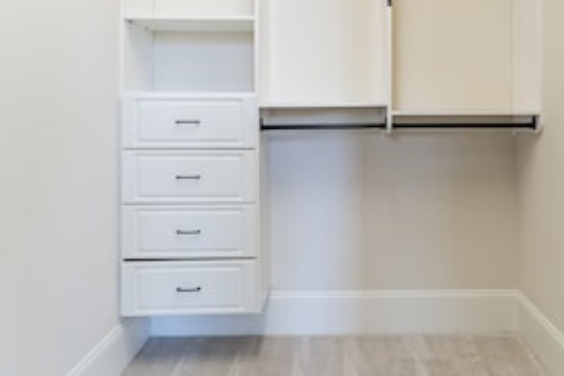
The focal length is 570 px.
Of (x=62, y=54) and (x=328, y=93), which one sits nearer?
(x=62, y=54)

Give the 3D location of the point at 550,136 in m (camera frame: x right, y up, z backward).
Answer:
(1.06, 0.20, -2.11)

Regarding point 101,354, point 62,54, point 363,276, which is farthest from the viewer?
point 363,276

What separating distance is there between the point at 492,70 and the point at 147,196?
162 cm

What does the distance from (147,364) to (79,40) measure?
4.43 ft

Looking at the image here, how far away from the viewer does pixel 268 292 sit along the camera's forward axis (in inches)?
106

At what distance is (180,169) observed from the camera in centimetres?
233

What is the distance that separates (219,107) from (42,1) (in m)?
0.77

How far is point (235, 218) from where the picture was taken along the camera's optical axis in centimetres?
234

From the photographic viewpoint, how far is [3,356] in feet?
5.37

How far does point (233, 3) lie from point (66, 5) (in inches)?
34.7

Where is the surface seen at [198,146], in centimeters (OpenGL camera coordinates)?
(-32, 18, -231)

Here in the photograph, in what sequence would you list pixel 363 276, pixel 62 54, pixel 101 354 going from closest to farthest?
pixel 62 54, pixel 101 354, pixel 363 276

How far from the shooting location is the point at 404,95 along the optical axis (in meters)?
2.56

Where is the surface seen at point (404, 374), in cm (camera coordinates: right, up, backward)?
(49, -72, -229)

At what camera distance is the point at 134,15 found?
2315mm

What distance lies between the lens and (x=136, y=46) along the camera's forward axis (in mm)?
2432

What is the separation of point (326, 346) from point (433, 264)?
0.61 metres

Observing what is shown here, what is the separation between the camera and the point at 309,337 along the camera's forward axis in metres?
2.69

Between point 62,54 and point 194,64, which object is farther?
point 194,64

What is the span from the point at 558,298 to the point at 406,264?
0.73 metres

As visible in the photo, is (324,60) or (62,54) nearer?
(62,54)

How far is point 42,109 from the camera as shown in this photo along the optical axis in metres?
1.74
